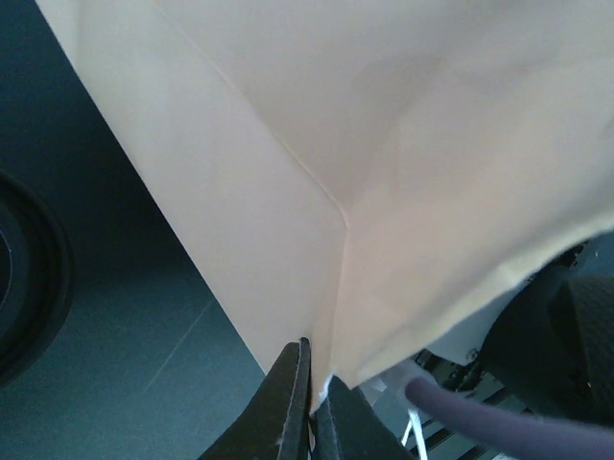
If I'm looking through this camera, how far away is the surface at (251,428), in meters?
0.054
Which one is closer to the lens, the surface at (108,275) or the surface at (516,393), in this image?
surface at (516,393)
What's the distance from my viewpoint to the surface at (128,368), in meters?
0.232
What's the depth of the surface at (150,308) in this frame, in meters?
0.245
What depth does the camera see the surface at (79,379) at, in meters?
0.221
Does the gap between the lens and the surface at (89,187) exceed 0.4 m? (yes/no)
No.
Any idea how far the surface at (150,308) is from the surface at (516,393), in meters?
0.210
